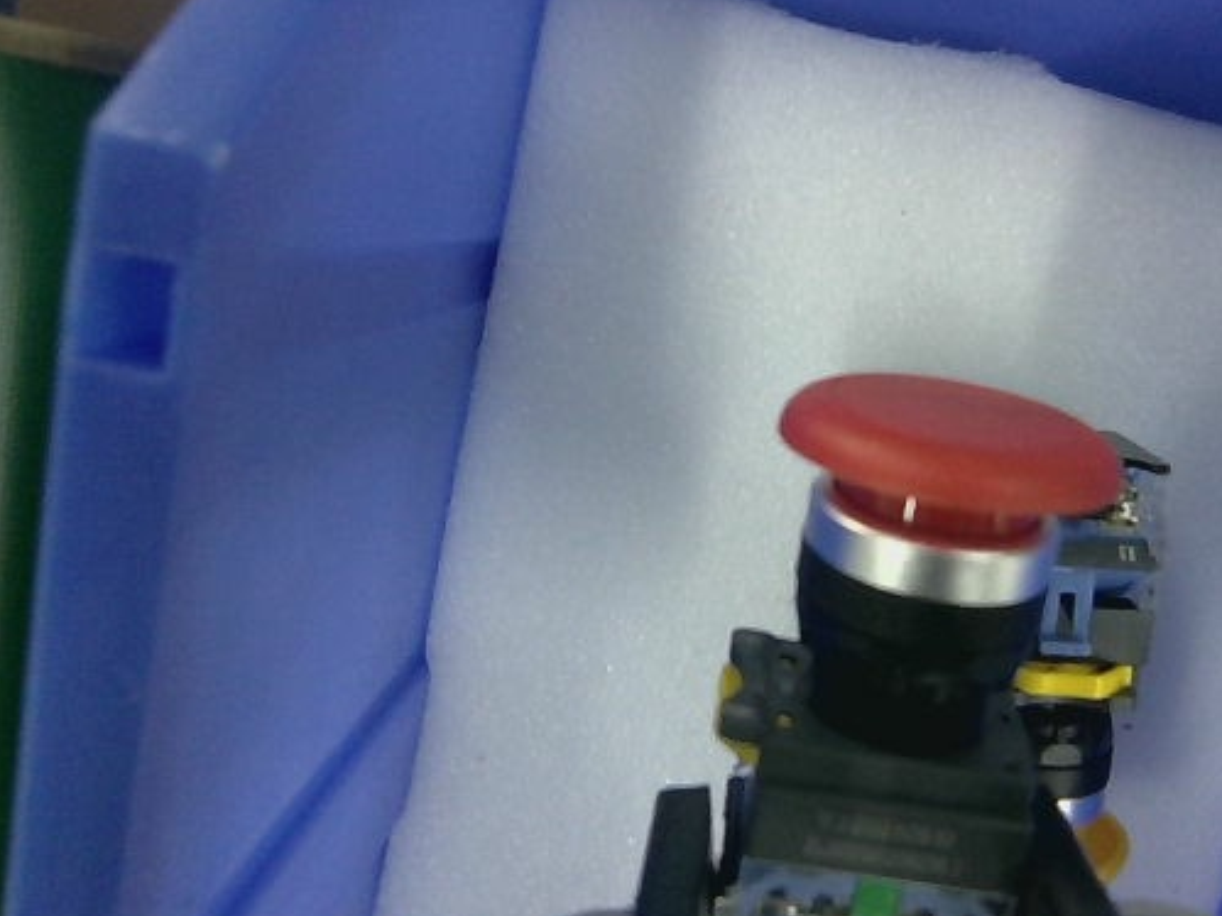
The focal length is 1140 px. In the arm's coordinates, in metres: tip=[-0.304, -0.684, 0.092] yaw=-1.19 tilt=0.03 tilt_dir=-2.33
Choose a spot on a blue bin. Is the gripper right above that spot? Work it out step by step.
Blue bin: at (304, 155)
Spot straight below the gripper: (852, 853)
Error right in the picture ≈ -0.059 m
Error up in the picture ≈ 0.094 m
Picture right, in the arm's axes = (cos(yaw), sin(yaw)) = (cos(-1.19), sin(-1.19)) = (0.372, -0.928)
Picture up, in the arm's axes = (-sin(yaw), cos(yaw)) = (0.928, 0.372)
Move = error right × picture right + error up × picture up = -0.059 × (0.372, -0.928) + 0.094 × (0.928, 0.372) = (0.065, 0.090) m
New position = tip + move = (-0.304, -0.684) + (0.065, 0.090) = (-0.239, -0.594) m
Distance to move = √(0.065² + 0.090²) = 0.111 m
Lined up (within 0.02 m)? 0.111 ≥ 0.02, so no
